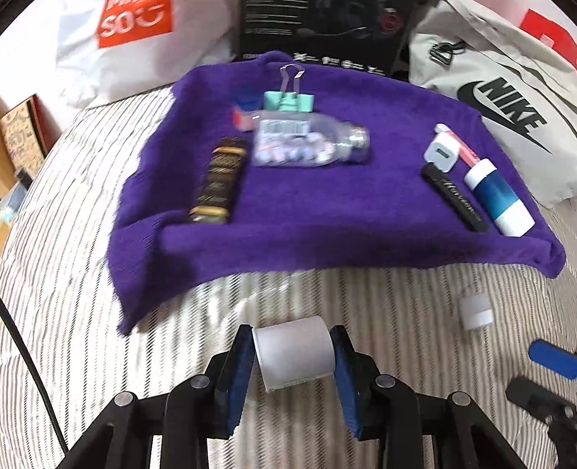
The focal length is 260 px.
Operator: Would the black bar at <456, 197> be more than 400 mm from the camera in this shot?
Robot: No.
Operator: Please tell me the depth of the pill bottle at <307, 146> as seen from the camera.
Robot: 171 mm.
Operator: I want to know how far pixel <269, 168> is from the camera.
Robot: 184 mm.
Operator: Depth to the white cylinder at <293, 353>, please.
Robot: 91 mm.
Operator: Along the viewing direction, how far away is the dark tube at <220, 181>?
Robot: 162 mm.
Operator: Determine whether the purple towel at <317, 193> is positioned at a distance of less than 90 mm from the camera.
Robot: No.
